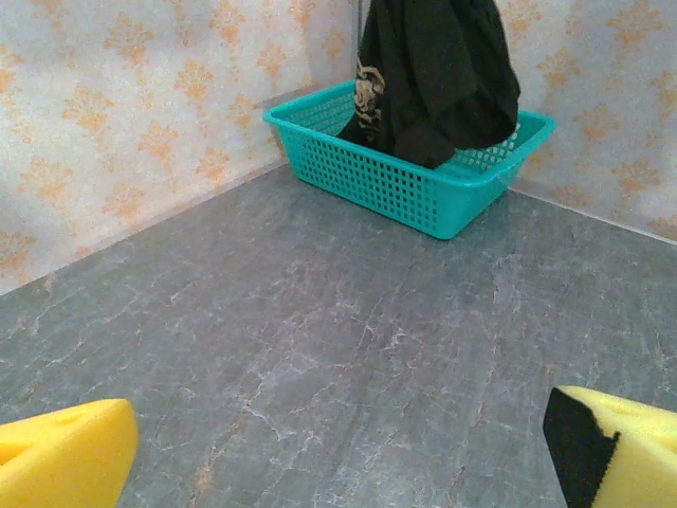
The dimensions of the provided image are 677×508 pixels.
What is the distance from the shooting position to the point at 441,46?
0.372 m

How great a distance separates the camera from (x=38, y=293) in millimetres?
466

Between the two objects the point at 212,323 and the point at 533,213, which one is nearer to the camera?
the point at 212,323

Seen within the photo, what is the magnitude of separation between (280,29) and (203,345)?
1.629 feet

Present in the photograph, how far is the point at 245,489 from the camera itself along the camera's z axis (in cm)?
29.7

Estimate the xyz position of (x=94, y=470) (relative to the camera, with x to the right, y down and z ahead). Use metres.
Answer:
(-0.046, 0.042, 0.080)

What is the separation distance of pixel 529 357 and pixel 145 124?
1.717ft

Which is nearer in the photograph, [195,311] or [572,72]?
[195,311]

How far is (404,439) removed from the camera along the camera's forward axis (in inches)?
12.75

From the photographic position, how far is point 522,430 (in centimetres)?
32.7

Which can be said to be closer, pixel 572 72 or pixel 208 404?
pixel 208 404

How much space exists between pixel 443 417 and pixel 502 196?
38.6 centimetres

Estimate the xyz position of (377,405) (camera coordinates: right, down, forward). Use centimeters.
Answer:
(3.7, 12.6, 34.7)

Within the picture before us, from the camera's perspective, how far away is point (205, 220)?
578mm

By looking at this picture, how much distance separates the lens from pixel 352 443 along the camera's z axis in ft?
1.055

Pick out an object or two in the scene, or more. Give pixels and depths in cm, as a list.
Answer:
- basket [381, 174]: 51.2 cm
- beige emblem [367, 91]: 45.6 cm

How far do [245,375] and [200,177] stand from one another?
1.187 feet

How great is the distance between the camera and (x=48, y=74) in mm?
439
